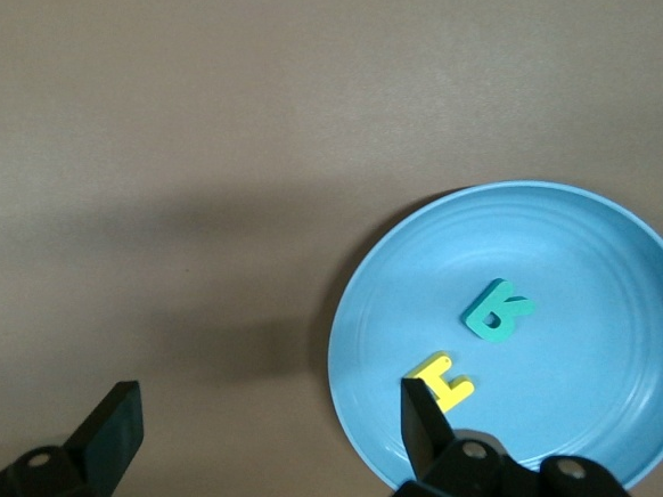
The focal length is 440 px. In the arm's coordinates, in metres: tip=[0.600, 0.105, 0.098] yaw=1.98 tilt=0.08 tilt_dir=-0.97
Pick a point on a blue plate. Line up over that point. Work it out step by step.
Blue plate: at (570, 388)
Going straight down, the gripper lands at: (295, 303)
Gap right in the image ≈ 0.161 m
Gap up in the image ≈ -0.048 m
Image right, in the arm's axes = (cos(yaw), sin(yaw)) = (cos(1.98), sin(1.98)) = (-0.398, 0.917)
Image up, in the arm's axes = (-sin(yaw), cos(yaw)) = (-0.917, -0.398)
Move = gap right · image right + gap up · image up = 0.161 · (-0.398, 0.917) + (-0.048) · (-0.917, -0.398) = (-0.020, 0.167) m
New position = tip + move = (0.600, 0.105) + (-0.020, 0.167) = (0.580, 0.272) m
Length of the move = √((-0.020)² + 0.167²) = 0.168 m
Lined up already (within 0.02 m)? 0.168 ≥ 0.02, so no
